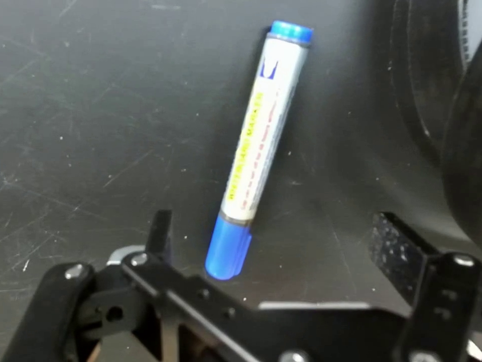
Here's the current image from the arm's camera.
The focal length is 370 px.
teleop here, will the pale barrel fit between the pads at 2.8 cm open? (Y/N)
Y
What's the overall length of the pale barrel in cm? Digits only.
12.9
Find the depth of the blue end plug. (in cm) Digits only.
14.6
